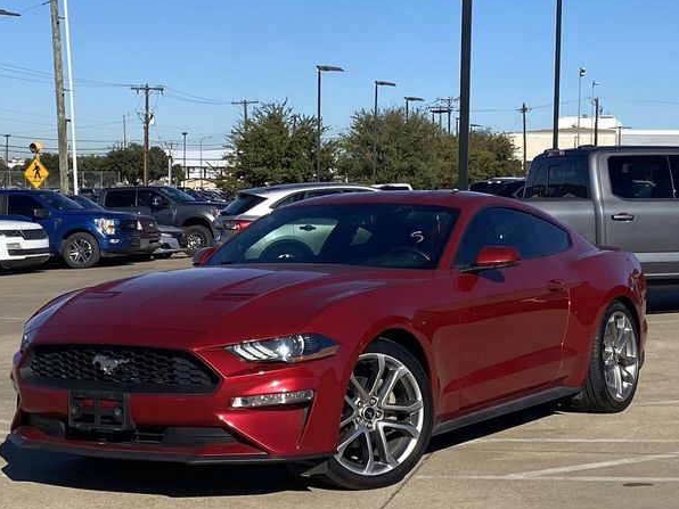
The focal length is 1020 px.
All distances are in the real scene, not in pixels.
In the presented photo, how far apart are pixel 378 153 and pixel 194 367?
51600 millimetres

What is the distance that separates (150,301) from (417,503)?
5.45 feet

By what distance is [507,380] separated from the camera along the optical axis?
5959mm

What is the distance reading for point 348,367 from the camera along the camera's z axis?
15.9ft

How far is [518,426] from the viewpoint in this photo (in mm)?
6718

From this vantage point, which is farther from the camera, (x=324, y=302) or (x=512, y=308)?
(x=512, y=308)

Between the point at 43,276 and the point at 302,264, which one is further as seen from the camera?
the point at 43,276

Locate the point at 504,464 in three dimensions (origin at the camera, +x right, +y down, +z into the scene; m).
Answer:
(0.92, 1.17, 5.72)

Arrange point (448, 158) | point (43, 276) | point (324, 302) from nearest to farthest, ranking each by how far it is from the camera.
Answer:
point (324, 302) → point (43, 276) → point (448, 158)

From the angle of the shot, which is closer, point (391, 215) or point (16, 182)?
point (391, 215)

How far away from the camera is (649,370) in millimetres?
8687

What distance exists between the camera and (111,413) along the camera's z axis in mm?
4782

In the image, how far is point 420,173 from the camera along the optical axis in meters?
55.7

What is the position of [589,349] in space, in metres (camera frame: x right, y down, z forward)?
(1.65, 0.62, 6.74)

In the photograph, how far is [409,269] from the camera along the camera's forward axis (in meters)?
5.69

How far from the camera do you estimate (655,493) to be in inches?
202

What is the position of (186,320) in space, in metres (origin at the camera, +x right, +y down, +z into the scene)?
(-0.73, 0.31, 4.87)

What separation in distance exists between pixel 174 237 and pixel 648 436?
1884cm

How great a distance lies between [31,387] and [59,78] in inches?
1228

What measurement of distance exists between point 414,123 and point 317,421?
53.4m

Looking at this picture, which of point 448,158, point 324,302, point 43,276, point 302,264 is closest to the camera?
point 324,302

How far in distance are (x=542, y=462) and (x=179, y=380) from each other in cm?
222

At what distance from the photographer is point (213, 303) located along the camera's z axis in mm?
5031
